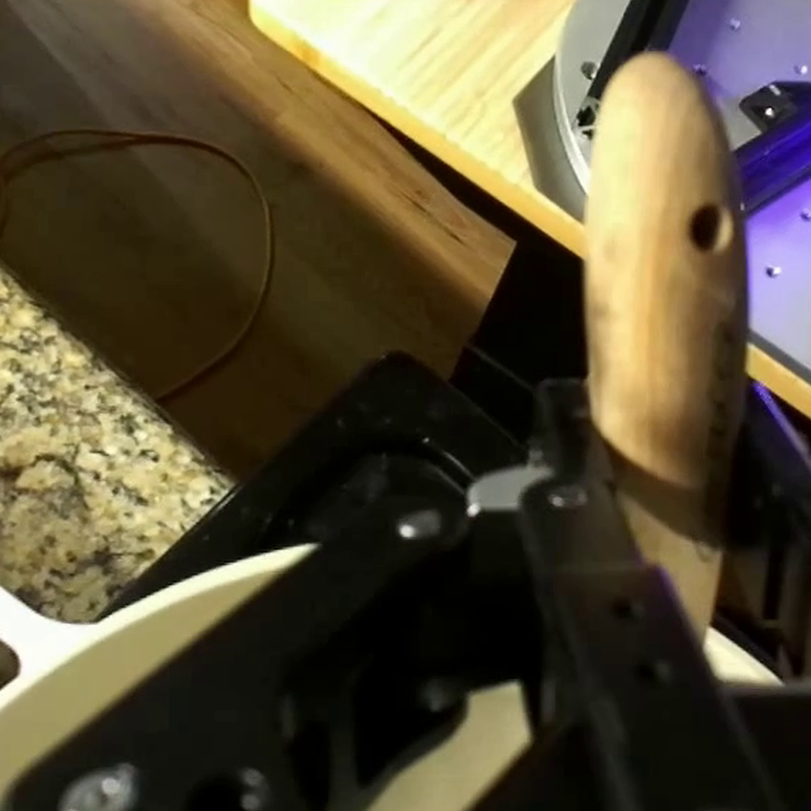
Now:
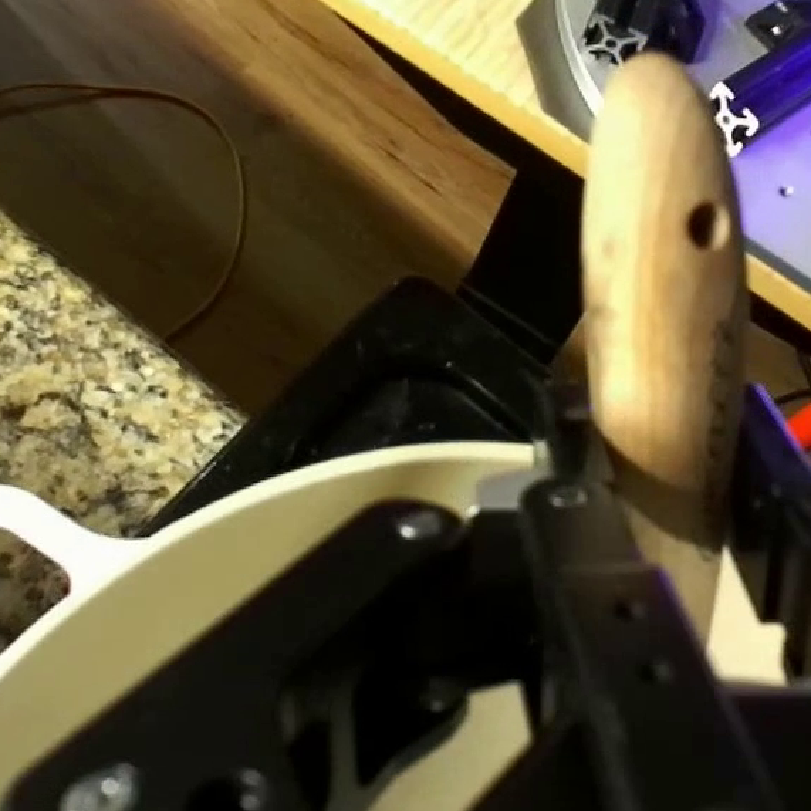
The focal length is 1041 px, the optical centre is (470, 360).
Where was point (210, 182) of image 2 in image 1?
[239, 228]
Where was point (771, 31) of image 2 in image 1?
[765, 113]
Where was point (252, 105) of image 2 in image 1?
[282, 154]
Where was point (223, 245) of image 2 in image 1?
[249, 290]
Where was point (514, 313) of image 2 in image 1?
[510, 369]
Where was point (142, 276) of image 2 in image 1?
[167, 322]
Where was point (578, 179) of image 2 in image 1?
[571, 254]
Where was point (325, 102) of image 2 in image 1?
[355, 152]
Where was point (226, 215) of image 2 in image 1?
[253, 260]
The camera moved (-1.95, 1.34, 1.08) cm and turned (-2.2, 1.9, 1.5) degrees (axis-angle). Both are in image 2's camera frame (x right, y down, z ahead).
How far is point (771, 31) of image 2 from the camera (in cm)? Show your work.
Same point in image 1: (765, 113)
Lens distortion: small
With the camera's turn undone = (765, 113) rotated by (2.2, -1.9, -1.5) degrees = (724, 65)
Disparity in x = 724 - 771 = -47 px
Pixels from centre = 724 - 470 = 254 px
Depth = (focal length · move right - pixels from centre · move ahead) / disparity = (1041 · (-1.95) - 254 · 1.08) / (-47) = (-2029.95 - 274.32) / (-47) = -2304.27 / (-47) = 49.0 cm
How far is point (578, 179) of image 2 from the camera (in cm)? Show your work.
Same point in image 1: (571, 254)
Lens distortion: small
With the camera's turn undone = (571, 254) rotated by (2.2, -1.9, -1.5) degrees = (533, 212)
Disparity in x = 533 - 578 = -45 px
Pixels from centre = 533 - 470 = 63 px
Depth = (focal length · move right - pixels from centre · move ahead) / disparity = (1041 · (-1.95) - 63 · 1.08) / (-45) = (-2029.95 - 68.04) / (-45) = -2097.99 / (-45) = 46.6 cm
